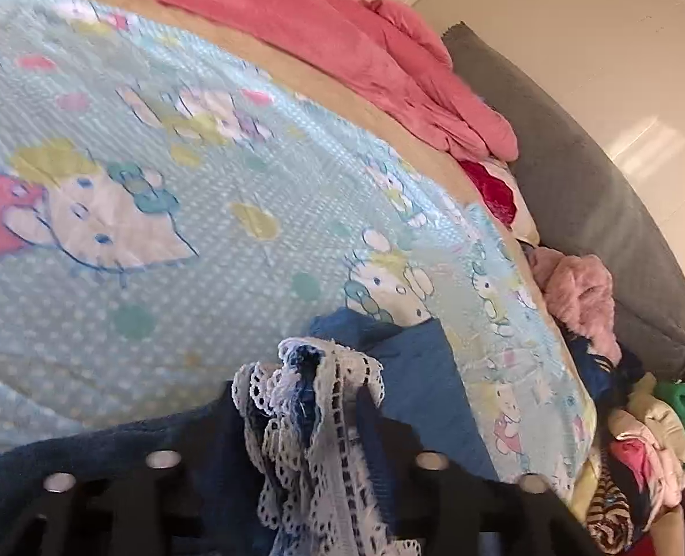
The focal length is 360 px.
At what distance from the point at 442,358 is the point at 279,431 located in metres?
0.15

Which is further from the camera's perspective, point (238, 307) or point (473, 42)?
point (473, 42)

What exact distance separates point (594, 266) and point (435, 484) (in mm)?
1101

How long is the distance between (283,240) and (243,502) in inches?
6.12

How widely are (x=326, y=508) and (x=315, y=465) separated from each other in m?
0.01

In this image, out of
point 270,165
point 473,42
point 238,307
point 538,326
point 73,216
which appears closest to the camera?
point 73,216

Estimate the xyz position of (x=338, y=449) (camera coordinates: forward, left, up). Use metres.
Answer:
(0.089, 0.000, -0.047)

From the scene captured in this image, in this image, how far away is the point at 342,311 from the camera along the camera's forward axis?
0.18 m

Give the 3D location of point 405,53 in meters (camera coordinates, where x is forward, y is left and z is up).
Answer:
(0.921, -0.212, 0.688)

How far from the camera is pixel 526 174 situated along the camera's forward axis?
1.35 m

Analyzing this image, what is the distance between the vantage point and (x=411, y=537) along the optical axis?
0.192ft

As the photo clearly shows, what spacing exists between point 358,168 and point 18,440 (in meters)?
0.36

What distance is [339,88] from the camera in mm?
609

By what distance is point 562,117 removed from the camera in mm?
1330

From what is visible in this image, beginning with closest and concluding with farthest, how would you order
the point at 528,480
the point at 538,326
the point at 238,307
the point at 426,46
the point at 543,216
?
1. the point at 528,480
2. the point at 238,307
3. the point at 538,326
4. the point at 426,46
5. the point at 543,216

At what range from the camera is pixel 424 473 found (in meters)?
0.07

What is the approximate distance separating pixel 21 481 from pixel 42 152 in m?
0.15

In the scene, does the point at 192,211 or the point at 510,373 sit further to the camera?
the point at 510,373

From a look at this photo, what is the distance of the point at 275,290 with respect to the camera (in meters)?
0.18

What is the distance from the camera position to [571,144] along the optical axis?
4.161 ft

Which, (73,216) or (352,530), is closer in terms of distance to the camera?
(352,530)

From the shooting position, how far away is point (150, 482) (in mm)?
57

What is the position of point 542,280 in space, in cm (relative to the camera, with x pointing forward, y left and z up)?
(98.6, -63.2, 0.5)
